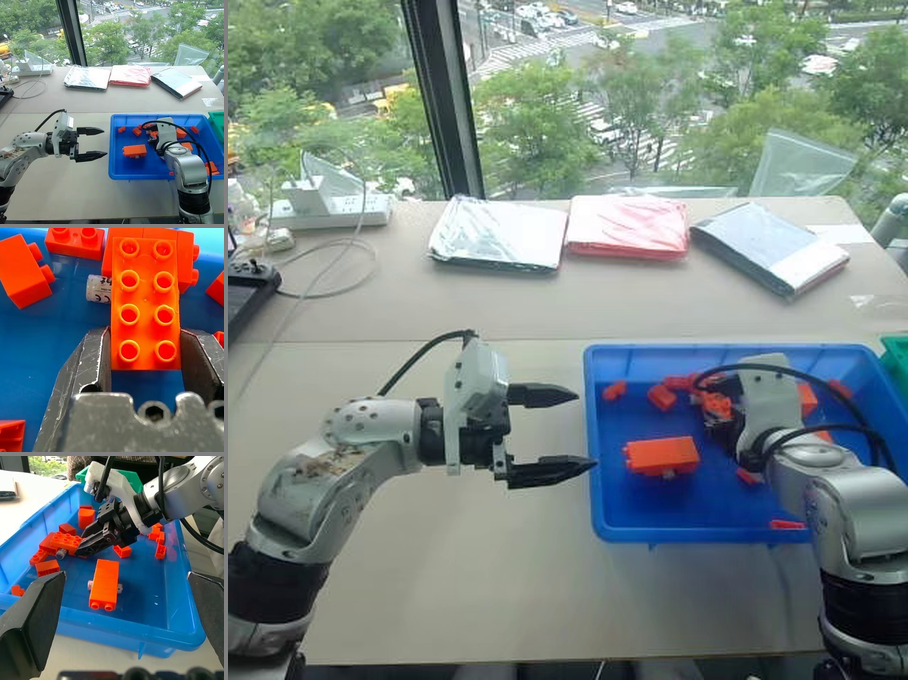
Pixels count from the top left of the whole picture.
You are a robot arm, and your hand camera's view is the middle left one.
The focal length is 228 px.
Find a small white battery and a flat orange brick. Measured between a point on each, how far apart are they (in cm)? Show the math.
Small white battery: at (97, 289), depth ≈ 11.4 cm
Flat orange brick: at (145, 301), depth ≈ 9.6 cm
Difference across the image ≈ 2.4 cm
Depth difference = 11.4 - 9.6 = 1.8 cm
Distance = √(difference across the image² + depth difference²) = √(2.4² + 1.8²) = 3.0 cm
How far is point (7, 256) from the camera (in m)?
0.111
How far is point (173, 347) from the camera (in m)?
0.091
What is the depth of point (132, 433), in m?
0.045
